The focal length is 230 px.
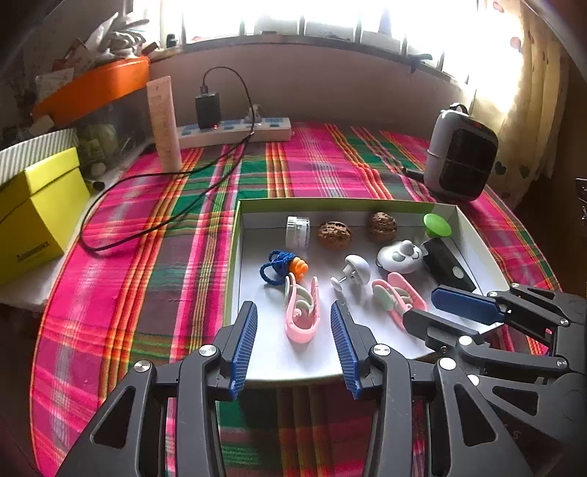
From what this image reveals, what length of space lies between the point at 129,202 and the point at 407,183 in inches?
15.46

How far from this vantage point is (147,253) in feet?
0.62

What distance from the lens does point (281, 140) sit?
1.197 ft

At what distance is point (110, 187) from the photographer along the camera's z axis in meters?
0.27

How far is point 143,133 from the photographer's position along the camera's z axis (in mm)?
404

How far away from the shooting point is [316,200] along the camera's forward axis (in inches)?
7.70

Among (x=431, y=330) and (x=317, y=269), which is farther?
(x=317, y=269)

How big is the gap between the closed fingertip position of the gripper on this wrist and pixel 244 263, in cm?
7.3

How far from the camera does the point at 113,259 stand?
18.1 cm

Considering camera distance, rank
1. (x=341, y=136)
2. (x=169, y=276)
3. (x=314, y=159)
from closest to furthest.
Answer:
(x=169, y=276), (x=314, y=159), (x=341, y=136)

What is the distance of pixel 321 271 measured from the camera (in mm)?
185

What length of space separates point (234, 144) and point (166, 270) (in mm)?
273

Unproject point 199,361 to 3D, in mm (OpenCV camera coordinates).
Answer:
(-34, 40, 69)

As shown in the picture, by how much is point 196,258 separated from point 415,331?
0.18 m

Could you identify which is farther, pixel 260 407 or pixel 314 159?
pixel 314 159

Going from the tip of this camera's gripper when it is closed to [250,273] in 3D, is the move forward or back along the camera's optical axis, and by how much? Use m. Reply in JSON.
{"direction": "forward", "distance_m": 0.049}

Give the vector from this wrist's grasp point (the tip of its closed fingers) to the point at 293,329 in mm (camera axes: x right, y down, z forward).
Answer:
(0, 16, 6)

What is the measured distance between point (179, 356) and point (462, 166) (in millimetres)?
385

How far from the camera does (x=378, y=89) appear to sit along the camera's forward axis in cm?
43.8

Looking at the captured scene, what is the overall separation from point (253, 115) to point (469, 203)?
400 mm

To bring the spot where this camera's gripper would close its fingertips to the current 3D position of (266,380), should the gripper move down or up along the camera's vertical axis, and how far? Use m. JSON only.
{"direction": "down", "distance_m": 0.030}

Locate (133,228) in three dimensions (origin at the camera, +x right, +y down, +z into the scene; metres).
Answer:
(-0.181, -0.024, 0.209)

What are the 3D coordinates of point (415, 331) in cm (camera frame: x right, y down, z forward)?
(7.6, 5.1, 12.0)

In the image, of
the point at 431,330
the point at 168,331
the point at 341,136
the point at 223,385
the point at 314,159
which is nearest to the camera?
the point at 223,385

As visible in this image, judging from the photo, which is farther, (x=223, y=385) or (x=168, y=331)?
(x=168, y=331)

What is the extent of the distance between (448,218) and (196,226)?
28.4cm

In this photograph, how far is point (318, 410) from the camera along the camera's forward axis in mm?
115
